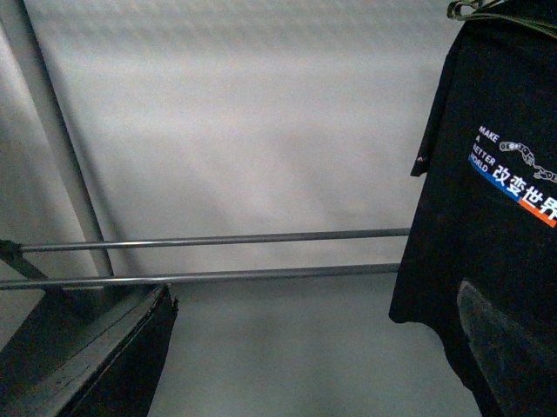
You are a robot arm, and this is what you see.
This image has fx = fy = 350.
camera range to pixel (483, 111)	632mm.
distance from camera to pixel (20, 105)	1184mm.
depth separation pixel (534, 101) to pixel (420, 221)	268mm.
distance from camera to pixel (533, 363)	73mm.
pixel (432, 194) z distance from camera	753mm.
